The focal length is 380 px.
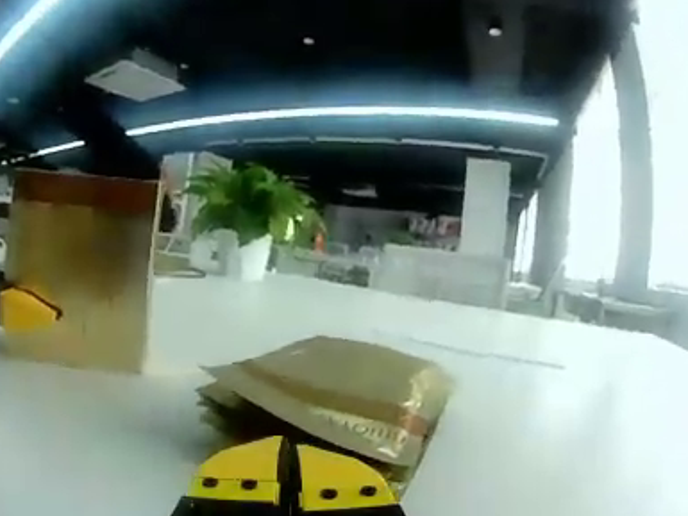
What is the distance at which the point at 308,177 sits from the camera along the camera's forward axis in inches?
256.46

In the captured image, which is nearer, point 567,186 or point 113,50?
point 113,50

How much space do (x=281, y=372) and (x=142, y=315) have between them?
0.116 m

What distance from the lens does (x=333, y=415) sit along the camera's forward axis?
0.614 ft

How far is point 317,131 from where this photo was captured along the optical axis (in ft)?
16.912

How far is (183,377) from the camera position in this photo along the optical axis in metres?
0.272

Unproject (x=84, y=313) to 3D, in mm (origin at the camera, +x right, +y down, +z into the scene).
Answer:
(-191, 42, 234)

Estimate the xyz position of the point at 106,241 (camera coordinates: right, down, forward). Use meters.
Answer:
(-0.171, -0.012, 0.237)

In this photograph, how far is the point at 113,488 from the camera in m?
0.120

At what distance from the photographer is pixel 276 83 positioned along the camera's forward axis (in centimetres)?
388.4

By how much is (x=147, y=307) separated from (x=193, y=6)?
3308 mm

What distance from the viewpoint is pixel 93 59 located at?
305.5 cm

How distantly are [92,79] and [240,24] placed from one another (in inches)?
75.71

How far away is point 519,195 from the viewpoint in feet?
19.289

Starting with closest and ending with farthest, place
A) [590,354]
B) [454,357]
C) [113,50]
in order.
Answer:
[454,357] < [590,354] < [113,50]

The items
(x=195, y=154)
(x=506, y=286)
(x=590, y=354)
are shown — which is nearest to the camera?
(x=590, y=354)

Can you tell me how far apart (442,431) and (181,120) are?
535.5 centimetres

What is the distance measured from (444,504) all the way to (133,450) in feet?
0.525

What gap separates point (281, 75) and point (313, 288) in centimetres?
343.4

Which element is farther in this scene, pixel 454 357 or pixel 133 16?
pixel 133 16

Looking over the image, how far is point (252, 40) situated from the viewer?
3.070m

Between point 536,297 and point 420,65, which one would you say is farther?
point 420,65

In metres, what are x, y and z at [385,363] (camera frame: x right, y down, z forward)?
(0.032, 0.079, 0.279)
